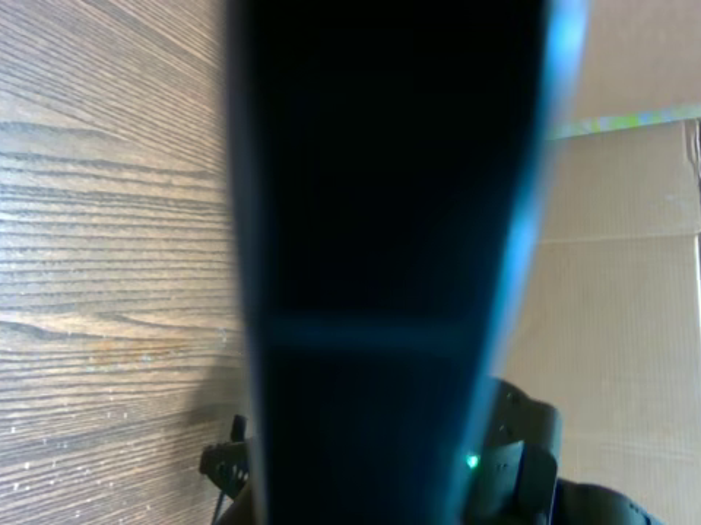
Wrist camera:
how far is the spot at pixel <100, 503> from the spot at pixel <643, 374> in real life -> 949 mm
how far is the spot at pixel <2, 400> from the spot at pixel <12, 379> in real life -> 11 mm
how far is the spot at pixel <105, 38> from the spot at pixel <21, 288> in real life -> 176 mm
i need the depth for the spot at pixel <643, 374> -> 919 mm
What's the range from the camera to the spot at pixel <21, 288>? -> 252 mm
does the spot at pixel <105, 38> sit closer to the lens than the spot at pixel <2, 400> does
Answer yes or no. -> No
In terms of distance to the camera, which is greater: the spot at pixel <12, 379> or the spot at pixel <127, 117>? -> The spot at pixel <127, 117>
